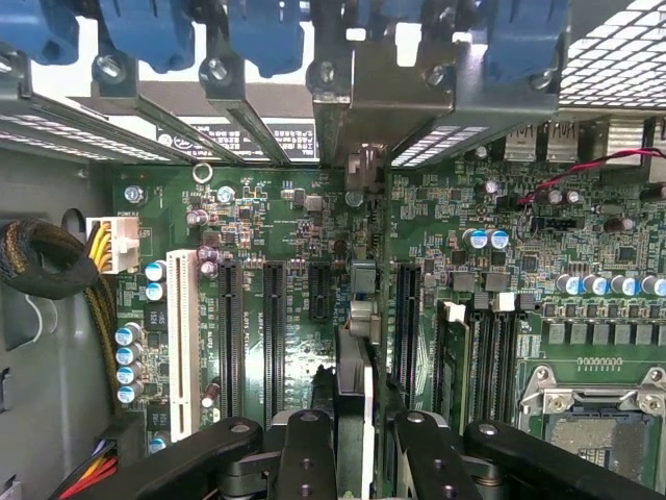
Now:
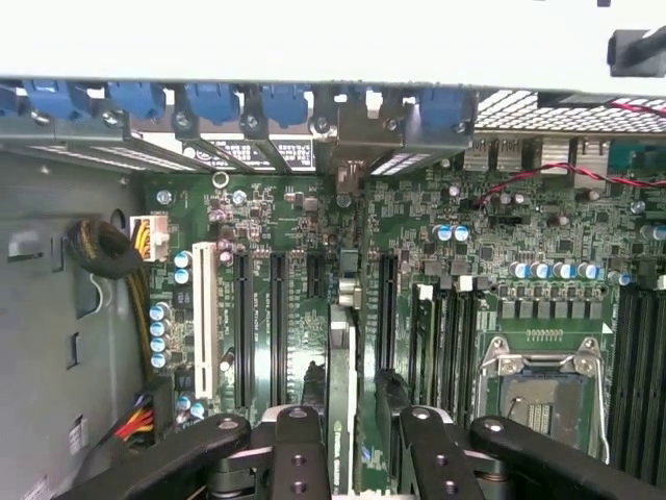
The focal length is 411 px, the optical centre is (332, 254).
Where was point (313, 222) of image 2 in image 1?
[317, 225]
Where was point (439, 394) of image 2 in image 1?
hidden
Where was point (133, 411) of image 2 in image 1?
[90, 463]
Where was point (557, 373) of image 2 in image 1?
[615, 411]
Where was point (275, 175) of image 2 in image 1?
[270, 167]
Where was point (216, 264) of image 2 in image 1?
[197, 276]
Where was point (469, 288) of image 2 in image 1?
[510, 307]
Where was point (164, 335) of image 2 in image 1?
[134, 363]
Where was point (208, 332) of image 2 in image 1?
[187, 360]
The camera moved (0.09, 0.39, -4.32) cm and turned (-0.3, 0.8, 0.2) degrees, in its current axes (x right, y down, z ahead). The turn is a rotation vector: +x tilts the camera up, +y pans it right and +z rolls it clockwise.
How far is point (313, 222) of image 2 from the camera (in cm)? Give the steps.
Match in image 1: (317, 225)
Lens distortion: small
With the camera's turn undone = (317, 225) rotated by (0.3, -0.8, -0.2) degrees = (311, 223)
Disparity in x = 311 - 313 = -2 px, too small to triangulate
Depth: about 23.1 cm
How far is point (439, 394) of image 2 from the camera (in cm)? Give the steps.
Match in image 1: hidden, so can't triangulate
Depth: about 24.1 cm
